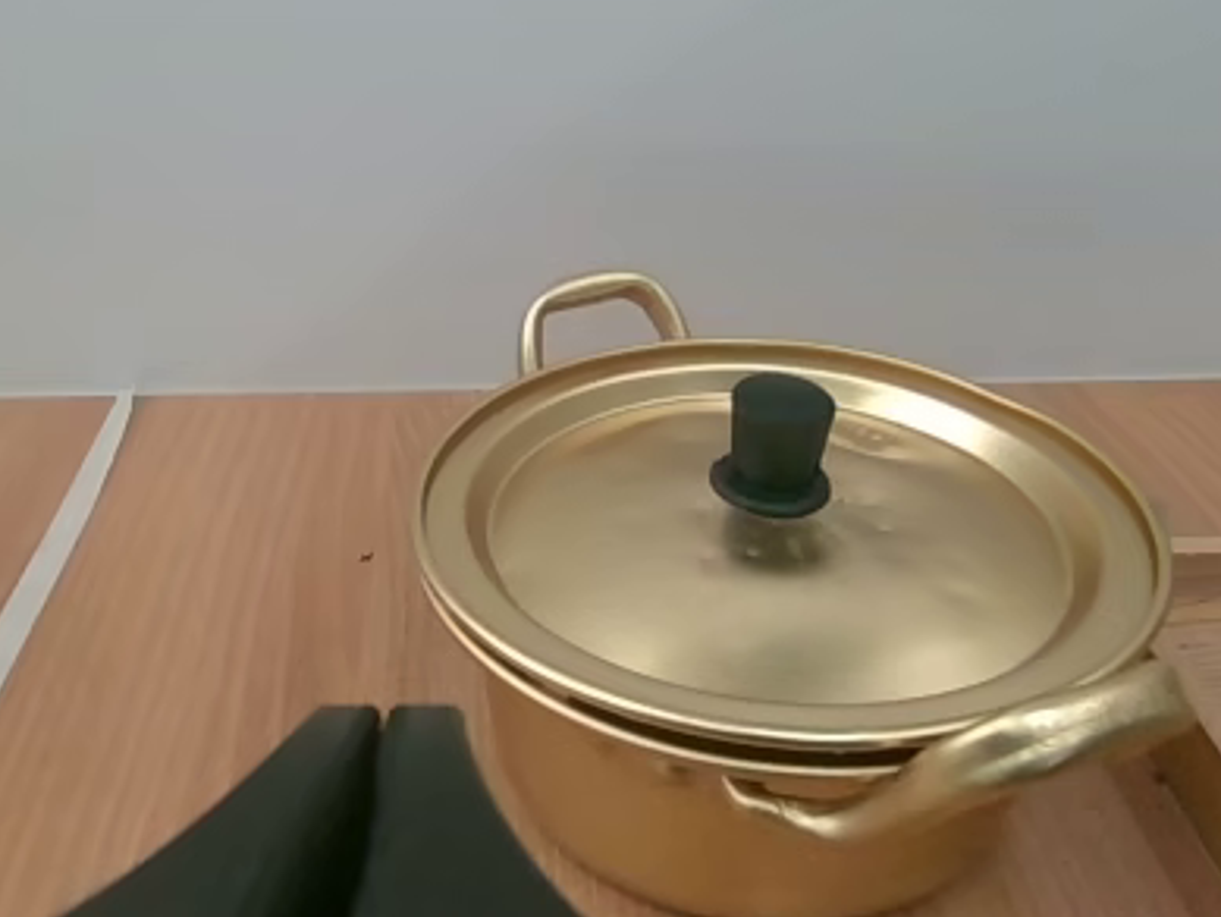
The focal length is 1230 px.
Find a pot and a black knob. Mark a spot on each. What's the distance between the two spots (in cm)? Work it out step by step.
Pot: at (748, 811), depth ≈ 23.0 cm
Black knob: at (767, 438), depth ≈ 26.8 cm
Difference across the image ≈ 7.2 cm
Depth difference = 26.8 - 23.0 = 3.8 cm
Straight-line distance = sqrt(difference across the image^2 + depth difference^2) = sqrt(7.2^2 + 3.8^2) = 8.1 cm
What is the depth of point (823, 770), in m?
0.22
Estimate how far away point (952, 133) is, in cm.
44.4
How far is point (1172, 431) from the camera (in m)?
0.46
